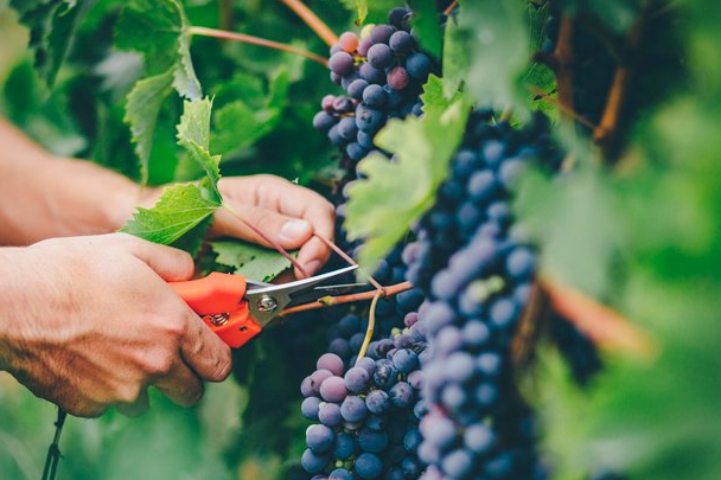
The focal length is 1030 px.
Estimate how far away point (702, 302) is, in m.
0.435
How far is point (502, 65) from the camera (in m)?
0.480
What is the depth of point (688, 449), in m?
0.441
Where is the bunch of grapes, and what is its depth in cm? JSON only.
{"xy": [369, 418], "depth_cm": 59.7}
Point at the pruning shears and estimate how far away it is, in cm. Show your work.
Position in the image: (249, 301)
Edges: (192, 308), (356, 285)
Apparent size = √((356 - 192)² + (308 - 285)²) = 166 px
Actual size ≈ 10.8 cm
Distance from the camera = focal length × actual size / apparent size = 1030 × 10.8 / 166 = 67.0 cm
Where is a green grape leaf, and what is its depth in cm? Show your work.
Position in the image: (404, 173)
Edges: (359, 261), (447, 100)
Apparent size = √((447 - 359)² + (261 - 100)²) = 183 px
Actual size ≈ 9.0 cm
Distance from the camera = focal length × actual size / apparent size = 1030 × 9.0 / 183 = 50.7 cm
